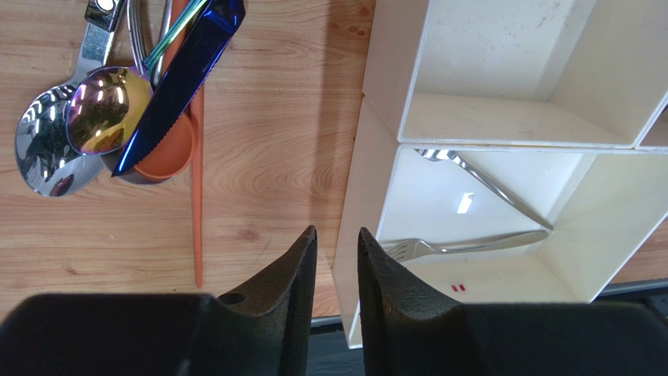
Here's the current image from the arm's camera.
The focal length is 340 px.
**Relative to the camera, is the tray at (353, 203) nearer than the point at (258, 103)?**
No.

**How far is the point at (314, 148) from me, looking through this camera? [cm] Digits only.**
23.5

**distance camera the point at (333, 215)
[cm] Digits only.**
27.3

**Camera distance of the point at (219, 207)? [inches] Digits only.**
9.7

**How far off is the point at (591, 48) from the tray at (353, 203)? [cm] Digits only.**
18.5

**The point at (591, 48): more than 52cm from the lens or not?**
No.

